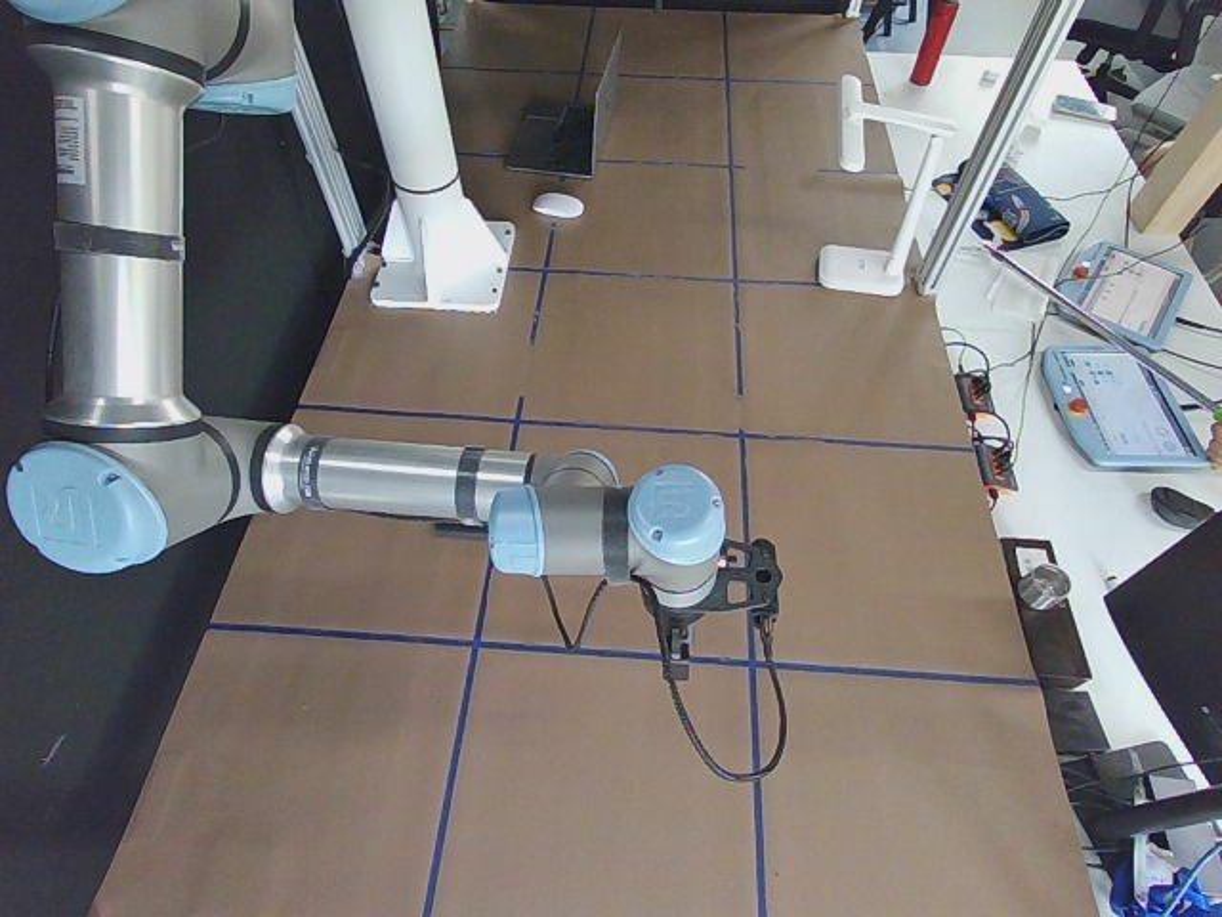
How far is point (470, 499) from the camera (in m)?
0.703
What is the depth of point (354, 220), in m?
1.391
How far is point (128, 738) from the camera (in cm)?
103.4
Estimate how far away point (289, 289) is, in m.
1.417
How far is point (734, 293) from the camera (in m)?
1.446
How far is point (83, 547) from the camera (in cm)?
57.8
